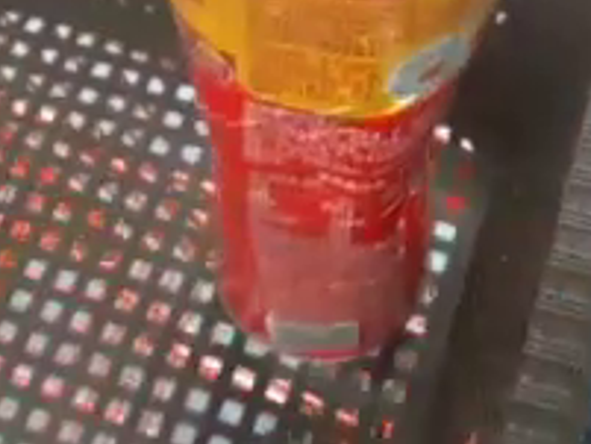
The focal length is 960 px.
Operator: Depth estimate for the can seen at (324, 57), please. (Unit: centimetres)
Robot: That's 13.2 centimetres.
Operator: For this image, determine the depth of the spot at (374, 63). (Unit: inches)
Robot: Looks like 5.3 inches.
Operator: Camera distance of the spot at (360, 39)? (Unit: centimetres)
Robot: 12.9 centimetres or so.
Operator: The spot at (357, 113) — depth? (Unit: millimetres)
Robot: Around 146 millimetres.
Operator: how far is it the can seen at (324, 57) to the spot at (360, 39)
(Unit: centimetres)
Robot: It's about 0.6 centimetres.
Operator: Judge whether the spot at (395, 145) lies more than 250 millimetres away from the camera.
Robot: No
